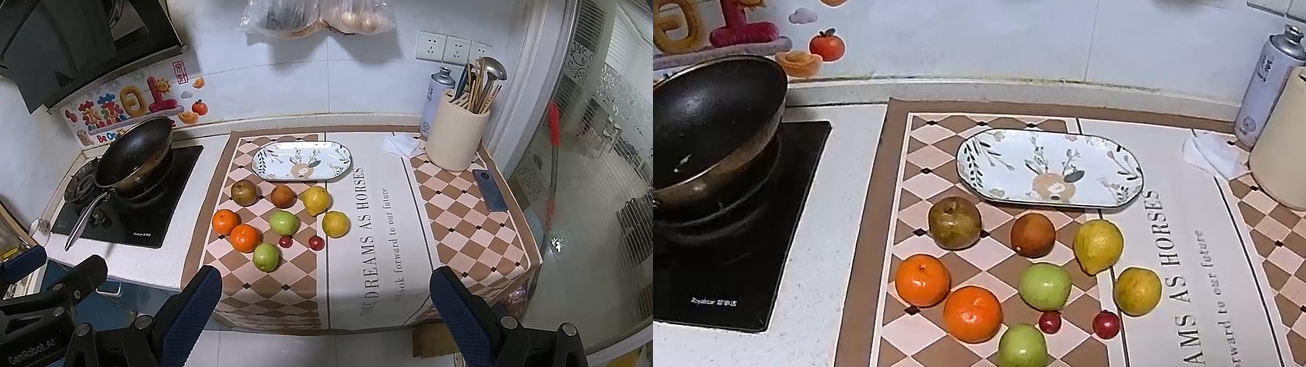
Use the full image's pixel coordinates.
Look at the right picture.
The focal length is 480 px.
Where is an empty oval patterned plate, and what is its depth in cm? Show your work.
Location: (1049, 170)
Edges: (955, 160), (1143, 176)
Span in pixels = √((1143 − 955)² + (176 − 160)²) = 189 px
True span ≈ 28.3 cm
Depth = focal length × true span ÷ span in pixels = 480 × 28.3 ÷ 189 = 71.9 cm
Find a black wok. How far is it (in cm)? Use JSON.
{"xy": [694, 127], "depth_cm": 68.0}
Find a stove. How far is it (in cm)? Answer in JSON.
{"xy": [656, 267], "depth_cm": 60.0}
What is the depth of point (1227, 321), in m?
0.541
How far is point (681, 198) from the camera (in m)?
0.519
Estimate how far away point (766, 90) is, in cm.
65.1
